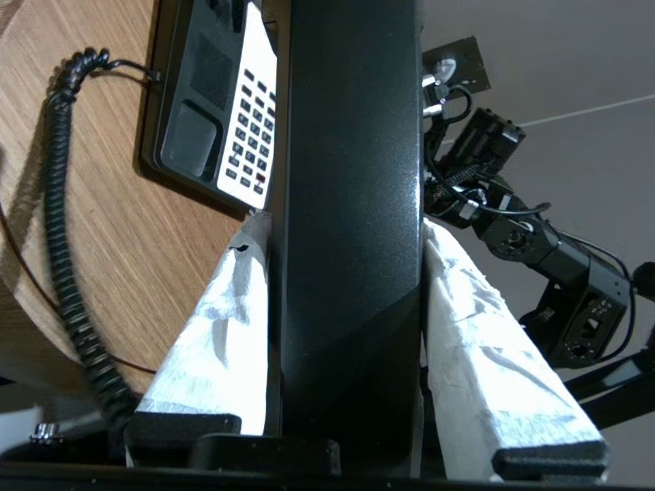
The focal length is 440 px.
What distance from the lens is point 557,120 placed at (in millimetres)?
952

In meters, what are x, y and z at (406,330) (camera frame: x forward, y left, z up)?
(0.116, -0.021, -0.022)

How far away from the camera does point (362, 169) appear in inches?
4.68

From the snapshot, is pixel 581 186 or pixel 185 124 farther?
pixel 581 186

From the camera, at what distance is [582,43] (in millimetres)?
718

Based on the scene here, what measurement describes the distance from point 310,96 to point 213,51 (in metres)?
0.31

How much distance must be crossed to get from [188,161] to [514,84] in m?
0.69

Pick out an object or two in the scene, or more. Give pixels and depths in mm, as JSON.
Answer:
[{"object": "handset", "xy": [351, 137], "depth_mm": 120}]

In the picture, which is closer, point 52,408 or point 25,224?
point 25,224

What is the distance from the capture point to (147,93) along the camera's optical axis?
37.0cm

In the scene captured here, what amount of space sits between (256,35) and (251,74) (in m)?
0.04

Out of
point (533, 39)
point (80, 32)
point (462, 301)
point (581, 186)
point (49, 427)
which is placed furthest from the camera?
point (581, 186)

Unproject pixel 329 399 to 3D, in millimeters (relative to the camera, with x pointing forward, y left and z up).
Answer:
(115, -1, -40)

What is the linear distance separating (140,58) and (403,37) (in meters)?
0.32

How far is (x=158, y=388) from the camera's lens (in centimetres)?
8.0

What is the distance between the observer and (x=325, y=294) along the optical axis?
0.379 feet

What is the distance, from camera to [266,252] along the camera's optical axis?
4.75 inches

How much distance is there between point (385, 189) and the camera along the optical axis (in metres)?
0.12
